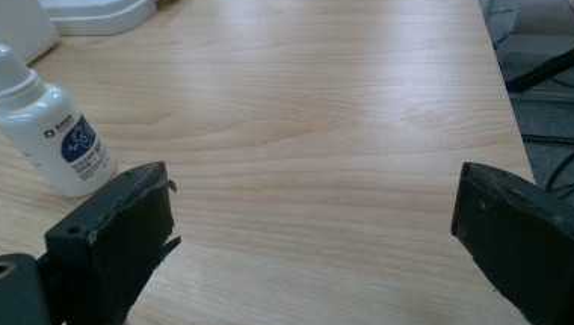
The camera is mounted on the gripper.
Give me the range from the camera to pixel (89, 153).
Answer: Maybe 0.159 metres.
Give me the range from the camera to the bottle at (46, 129).
Answer: Maybe 0.140 metres.
Give me the range from the camera to pixel (192, 322).
Answer: Maybe 0.117 metres.
Give me the range from the camera to pixel (416, 130).
Answer: Maybe 0.173 metres.
Give me the range from the camera to pixel (345, 268).
Answer: Maybe 0.125 metres.
Give me the range from the camera to pixel (324, 278).
Answer: Maybe 0.123 metres.
